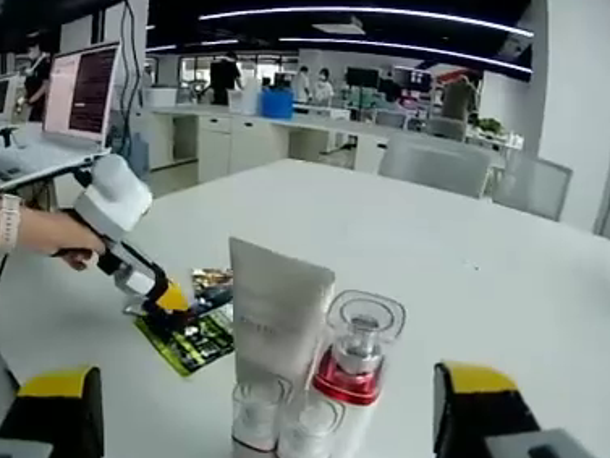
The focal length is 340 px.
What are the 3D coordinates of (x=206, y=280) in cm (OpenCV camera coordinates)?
(-13.8, 7.4, 46.3)

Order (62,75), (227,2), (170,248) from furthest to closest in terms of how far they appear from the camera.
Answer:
(227,2)
(62,75)
(170,248)

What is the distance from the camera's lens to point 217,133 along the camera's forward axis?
2983 millimetres

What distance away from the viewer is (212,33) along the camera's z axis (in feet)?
15.731

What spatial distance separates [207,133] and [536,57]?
120.67 inches

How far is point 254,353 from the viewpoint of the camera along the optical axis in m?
0.182

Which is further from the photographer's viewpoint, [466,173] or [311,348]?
[466,173]

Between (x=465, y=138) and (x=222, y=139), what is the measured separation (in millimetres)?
2609

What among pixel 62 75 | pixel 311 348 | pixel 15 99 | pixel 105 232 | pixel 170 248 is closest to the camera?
pixel 311 348

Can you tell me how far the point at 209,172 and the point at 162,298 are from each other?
2965 mm

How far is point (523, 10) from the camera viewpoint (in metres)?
2.898

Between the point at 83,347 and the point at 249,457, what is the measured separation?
0.247m

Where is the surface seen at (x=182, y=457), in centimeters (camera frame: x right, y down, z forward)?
(-9.2, 18.4, 21.4)

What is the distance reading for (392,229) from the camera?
71.9cm

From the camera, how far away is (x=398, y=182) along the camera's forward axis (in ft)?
3.684

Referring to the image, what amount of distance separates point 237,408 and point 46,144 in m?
0.849

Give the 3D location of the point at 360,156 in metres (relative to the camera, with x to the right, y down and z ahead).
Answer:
(0.411, -0.532, 2.455)

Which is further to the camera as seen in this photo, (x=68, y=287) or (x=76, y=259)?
(x=68, y=287)

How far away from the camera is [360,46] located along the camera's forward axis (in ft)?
16.160

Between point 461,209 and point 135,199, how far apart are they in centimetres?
87.0

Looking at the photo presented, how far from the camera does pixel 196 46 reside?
16.028 feet

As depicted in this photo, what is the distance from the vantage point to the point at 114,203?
0.298 metres

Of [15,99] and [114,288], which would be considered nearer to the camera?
[114,288]
